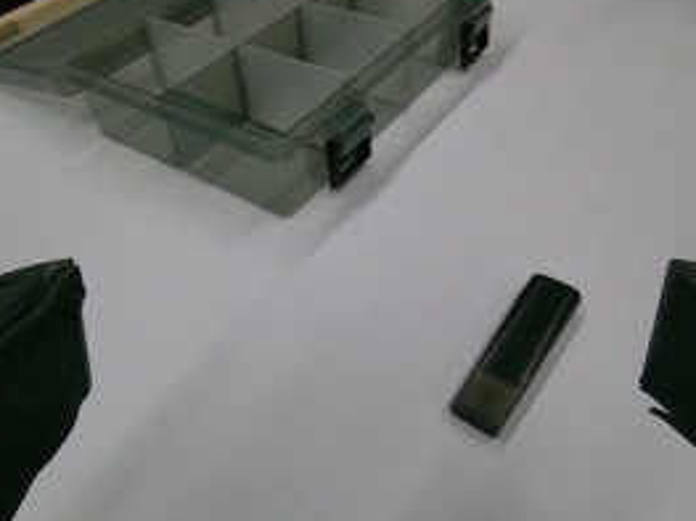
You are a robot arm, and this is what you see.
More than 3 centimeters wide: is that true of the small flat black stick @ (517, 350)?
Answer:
No.
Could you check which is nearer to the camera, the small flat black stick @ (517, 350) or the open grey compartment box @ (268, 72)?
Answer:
The small flat black stick.
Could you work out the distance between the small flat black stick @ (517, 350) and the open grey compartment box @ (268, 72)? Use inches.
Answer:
6.4 inches.
